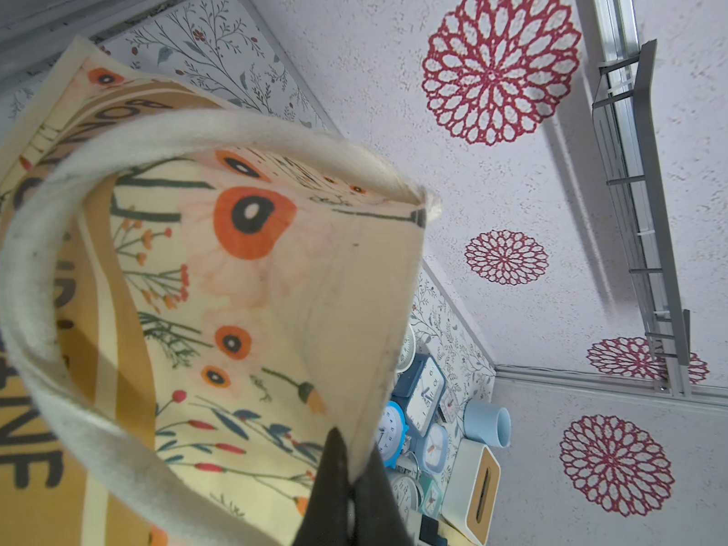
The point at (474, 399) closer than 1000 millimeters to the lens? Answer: Yes
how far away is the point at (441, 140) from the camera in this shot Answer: 545 millimeters
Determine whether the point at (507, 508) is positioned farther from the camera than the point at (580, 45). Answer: Yes
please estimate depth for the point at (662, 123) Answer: 407 millimeters
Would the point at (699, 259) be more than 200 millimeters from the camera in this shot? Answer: Yes
